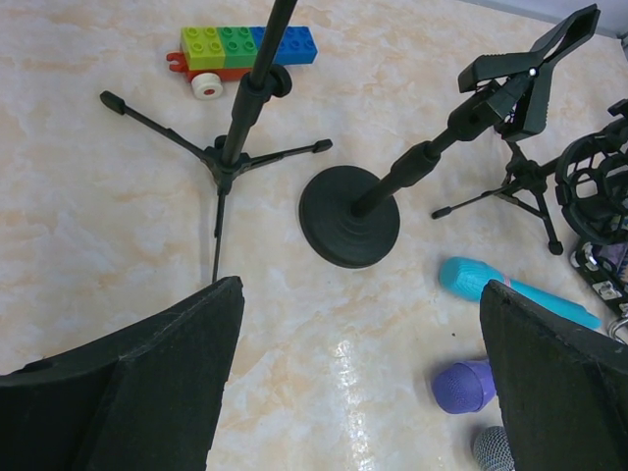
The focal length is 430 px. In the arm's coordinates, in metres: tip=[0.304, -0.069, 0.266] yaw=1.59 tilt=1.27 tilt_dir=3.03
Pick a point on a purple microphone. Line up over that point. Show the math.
Purple microphone: at (464, 383)
Where the gripper would land: (241, 356)
Offset right in the image ≈ 0.202 m
Offset up in the image ≈ -0.019 m
Image right, in the arm's axes = (cos(yaw), sin(yaw)) = (cos(1.59), sin(1.59)) = (-0.019, 1.000)
Image up, in the arm's axes = (-sin(yaw), cos(yaw)) = (-1.000, -0.019)
Move = offset right * image right + offset up * image up = 0.202 * (-0.019, 1.000) + (-0.019) * (-1.000, -0.019) = (0.015, 0.202) m
Target = tip + move = (0.304, -0.069) + (0.015, 0.202) = (0.319, 0.133) m
Distance to move = sqrt(0.015^2 + 0.202^2) = 0.203 m
Lined up before moving (within 0.02 m)? 0.203 >= 0.02, so no
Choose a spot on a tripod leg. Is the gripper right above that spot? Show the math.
Tripod leg: at (112, 100)
Where the gripper would land: (241, 356)
Offset right in the image ≈ -0.137 m
Offset up in the image ≈ 0.209 m
Image right, in the arm's axes = (cos(yaw), sin(yaw)) = (cos(1.59), sin(1.59)) = (-0.019, 1.000)
Image up, in the arm's axes = (-sin(yaw), cos(yaw)) = (-1.000, -0.019)
Move = offset right * image right + offset up * image up = -0.137 * (-0.019, 1.000) + 0.209 * (-1.000, -0.019) = (-0.206, -0.141) m
Target = tip + move = (0.304, -0.069) + (-0.206, -0.141) = (0.098, -0.210) m
Distance to move = sqrt((-0.206)^2 + (-0.141)^2) = 0.250 m
Lined up (within 0.02 m)? 0.250 >= 0.02, so no
